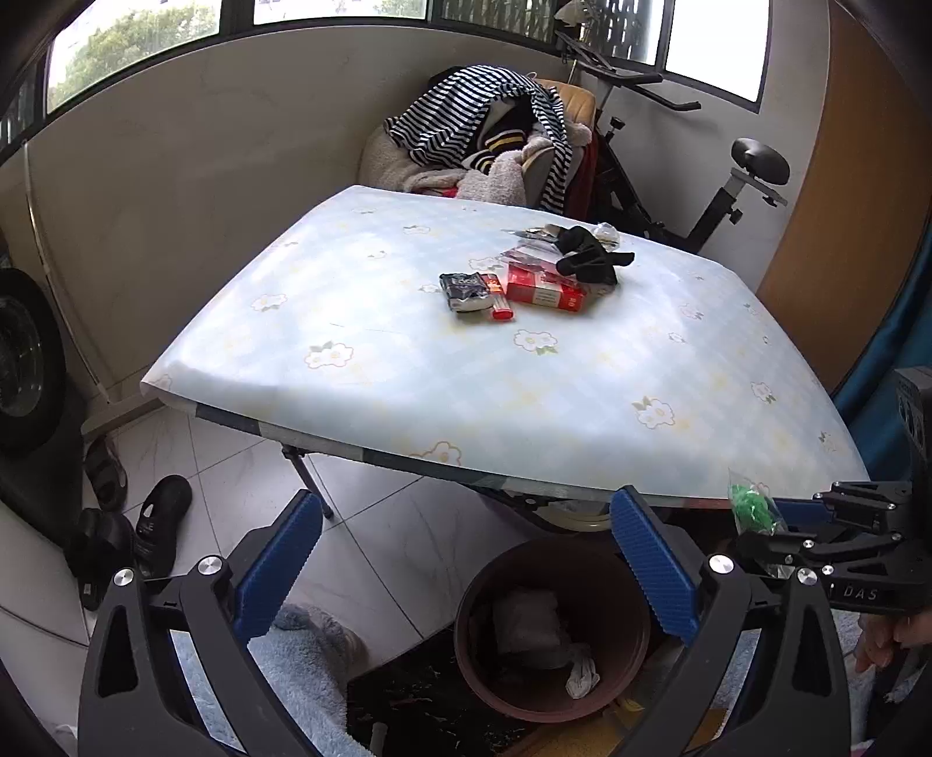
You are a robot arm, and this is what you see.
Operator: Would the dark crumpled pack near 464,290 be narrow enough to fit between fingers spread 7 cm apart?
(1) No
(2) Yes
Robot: 2
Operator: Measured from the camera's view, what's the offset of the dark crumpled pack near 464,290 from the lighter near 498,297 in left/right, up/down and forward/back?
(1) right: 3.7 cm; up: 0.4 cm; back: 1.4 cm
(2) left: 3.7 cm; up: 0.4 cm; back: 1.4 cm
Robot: 2
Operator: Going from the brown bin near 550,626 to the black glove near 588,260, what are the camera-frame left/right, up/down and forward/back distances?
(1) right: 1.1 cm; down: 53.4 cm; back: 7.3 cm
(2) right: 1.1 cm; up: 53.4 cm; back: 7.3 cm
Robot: 2
